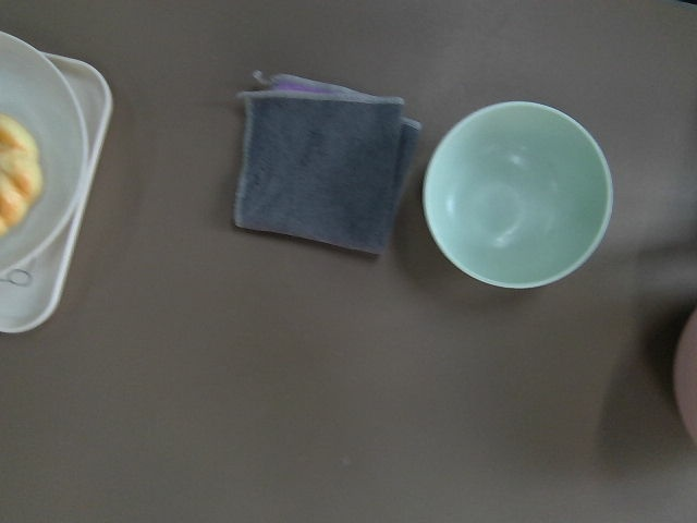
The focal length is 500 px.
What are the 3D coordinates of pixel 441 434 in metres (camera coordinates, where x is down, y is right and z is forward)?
(0.140, 0.074, 0.404)

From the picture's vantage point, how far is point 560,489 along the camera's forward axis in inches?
15.92

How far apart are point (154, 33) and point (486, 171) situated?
0.29m

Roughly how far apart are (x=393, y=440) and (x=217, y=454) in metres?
0.14

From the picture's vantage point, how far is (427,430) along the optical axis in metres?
0.40

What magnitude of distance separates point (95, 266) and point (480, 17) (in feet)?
1.23

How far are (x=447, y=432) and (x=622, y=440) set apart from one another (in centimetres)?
14.3

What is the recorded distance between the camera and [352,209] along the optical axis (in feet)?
1.33

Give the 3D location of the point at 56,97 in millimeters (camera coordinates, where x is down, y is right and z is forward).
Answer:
(-128, -232, 396)

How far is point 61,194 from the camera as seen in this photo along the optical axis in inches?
14.99

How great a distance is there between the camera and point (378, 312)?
40.7 cm

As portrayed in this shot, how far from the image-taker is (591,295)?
0.41 m

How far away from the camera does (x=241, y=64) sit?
16.22 inches

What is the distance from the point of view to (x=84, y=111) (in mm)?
394

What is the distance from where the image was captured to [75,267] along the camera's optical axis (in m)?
0.40

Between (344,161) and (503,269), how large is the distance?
0.494 feet

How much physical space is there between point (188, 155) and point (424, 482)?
12.73 inches

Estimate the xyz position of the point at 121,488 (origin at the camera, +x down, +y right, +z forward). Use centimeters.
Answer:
(18.1, -18.0, 39.7)
